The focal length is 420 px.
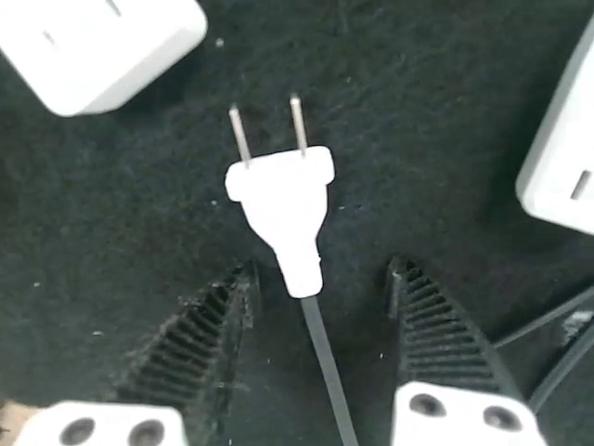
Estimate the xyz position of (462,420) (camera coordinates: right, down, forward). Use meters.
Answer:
(0.028, 0.033, 0.070)

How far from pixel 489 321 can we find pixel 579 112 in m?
0.066

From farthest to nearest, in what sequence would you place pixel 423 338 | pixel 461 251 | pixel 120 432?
1. pixel 461 251
2. pixel 423 338
3. pixel 120 432

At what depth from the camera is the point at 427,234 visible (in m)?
0.114

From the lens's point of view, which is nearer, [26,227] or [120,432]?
[120,432]

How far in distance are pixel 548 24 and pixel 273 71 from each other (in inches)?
2.39

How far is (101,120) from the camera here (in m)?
0.098

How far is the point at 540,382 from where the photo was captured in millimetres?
138

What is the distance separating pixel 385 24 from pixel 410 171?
0.114 feet

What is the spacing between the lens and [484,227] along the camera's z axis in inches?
4.45

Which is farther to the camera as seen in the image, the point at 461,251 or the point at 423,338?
the point at 461,251

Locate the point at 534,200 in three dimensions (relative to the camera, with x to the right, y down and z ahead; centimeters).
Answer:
(5.3, -0.4, 9.2)

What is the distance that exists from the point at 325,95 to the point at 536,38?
4.8 cm

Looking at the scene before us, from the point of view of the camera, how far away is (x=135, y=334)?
4.90 inches

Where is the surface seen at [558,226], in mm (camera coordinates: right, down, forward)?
(71, 2, 114)

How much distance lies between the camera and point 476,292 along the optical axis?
0.401 feet

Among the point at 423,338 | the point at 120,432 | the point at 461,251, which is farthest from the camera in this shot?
the point at 461,251

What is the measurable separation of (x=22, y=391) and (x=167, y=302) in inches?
2.34

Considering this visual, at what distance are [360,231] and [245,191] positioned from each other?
3.4 cm

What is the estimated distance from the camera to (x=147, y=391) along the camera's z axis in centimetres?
8.1

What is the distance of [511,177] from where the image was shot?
10.7cm

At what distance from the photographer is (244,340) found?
127 mm

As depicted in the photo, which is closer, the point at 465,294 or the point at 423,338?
the point at 423,338
